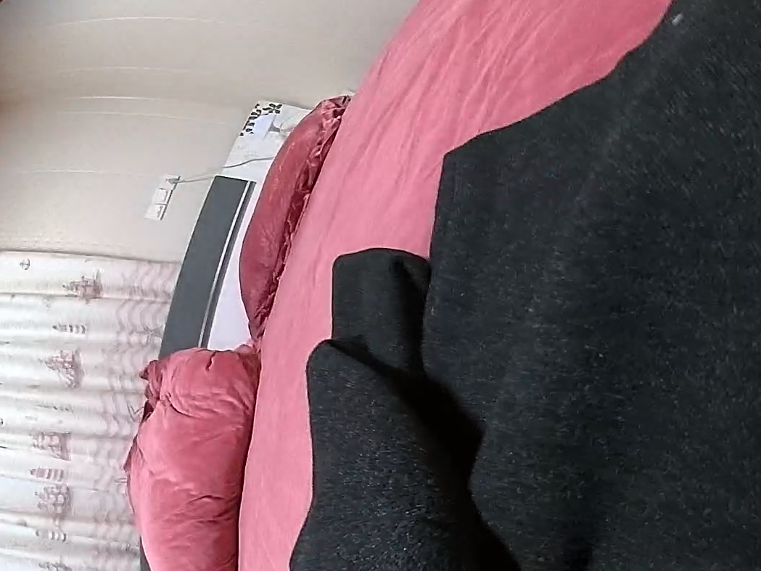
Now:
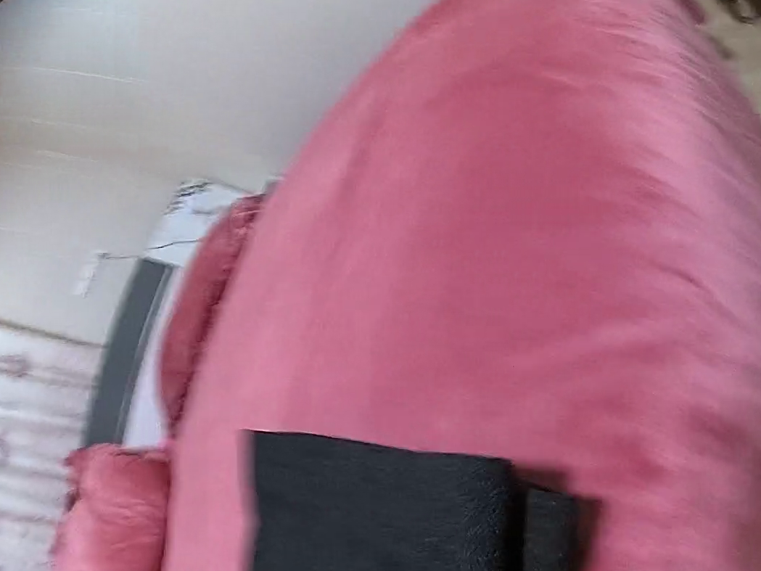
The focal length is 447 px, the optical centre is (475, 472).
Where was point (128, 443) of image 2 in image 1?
[211, 347]
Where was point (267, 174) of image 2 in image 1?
[348, 85]
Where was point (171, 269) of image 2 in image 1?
[250, 184]
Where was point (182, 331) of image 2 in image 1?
[268, 228]
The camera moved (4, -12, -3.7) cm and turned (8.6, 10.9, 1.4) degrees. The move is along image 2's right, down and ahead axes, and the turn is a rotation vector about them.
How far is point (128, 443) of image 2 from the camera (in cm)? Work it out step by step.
In image 1: (211, 347)
Lens distortion: too large to triangulate
Estimated depth ≈ 139.6 cm
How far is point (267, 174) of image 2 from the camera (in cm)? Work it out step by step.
In image 1: (348, 85)
Lens distortion: too large to triangulate
Estimated depth ≈ 156.8 cm
